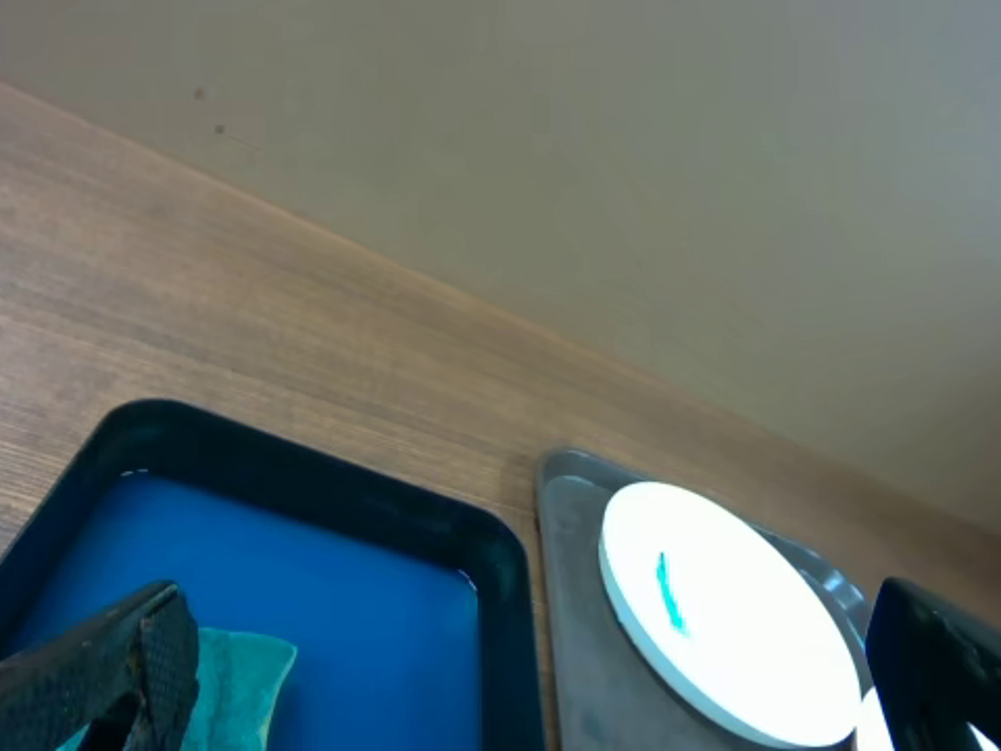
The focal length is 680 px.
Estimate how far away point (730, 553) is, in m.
0.474
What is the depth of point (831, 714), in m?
0.386
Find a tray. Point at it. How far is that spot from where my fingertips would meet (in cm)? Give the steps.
Where the fingertips would meet: pixel (526, 616), depth ≈ 9.5 cm
Tray: pixel (326, 555), depth ≈ 30.5 cm
Ahead = object depth - fingertip depth = 30.5 - 9.5 = 21.0 cm
Right of the fingertips ≈ -9.2 cm
Down from the fingertips ≈ 4.7 cm
Total distance = sqrt(ahead^2 + right^2 + down^2) = sqrt(21.0^2 + (-9.2)^2 + 4.7^2) = 23.4 cm
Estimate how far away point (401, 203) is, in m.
0.577
